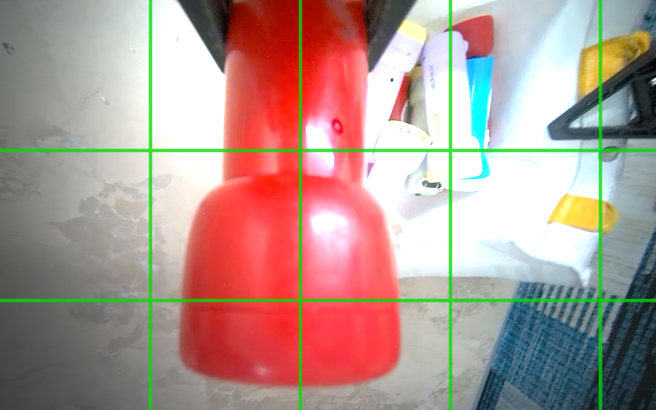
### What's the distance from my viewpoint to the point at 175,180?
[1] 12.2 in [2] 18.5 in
1

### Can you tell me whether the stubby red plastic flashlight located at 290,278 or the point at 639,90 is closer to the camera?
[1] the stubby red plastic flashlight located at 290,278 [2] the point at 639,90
1

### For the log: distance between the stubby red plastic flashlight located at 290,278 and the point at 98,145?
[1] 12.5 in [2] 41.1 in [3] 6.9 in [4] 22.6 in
1

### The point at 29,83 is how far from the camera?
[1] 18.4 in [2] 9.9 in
2

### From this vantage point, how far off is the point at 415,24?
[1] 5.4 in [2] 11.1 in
2

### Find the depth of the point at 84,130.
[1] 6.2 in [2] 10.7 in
2

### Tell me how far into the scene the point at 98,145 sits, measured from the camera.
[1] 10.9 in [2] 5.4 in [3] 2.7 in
1

